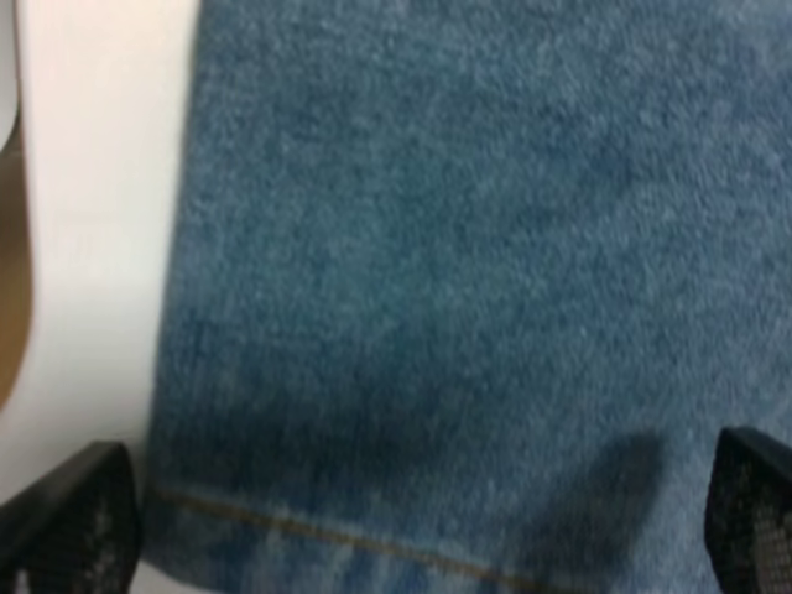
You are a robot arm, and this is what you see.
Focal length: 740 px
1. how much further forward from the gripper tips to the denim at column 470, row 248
0.015 meters
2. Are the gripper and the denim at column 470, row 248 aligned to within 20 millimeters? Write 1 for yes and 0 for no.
0
